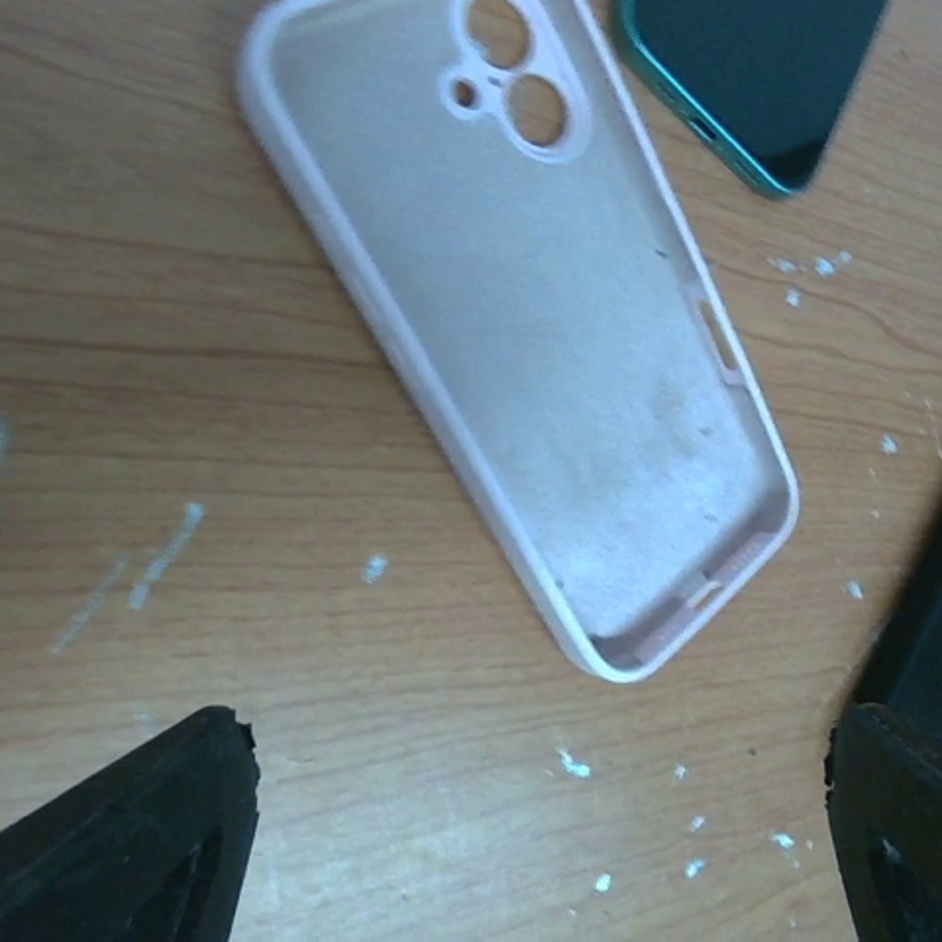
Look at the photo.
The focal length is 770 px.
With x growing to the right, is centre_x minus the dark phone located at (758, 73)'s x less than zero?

yes

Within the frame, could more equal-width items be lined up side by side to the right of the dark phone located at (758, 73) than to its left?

no

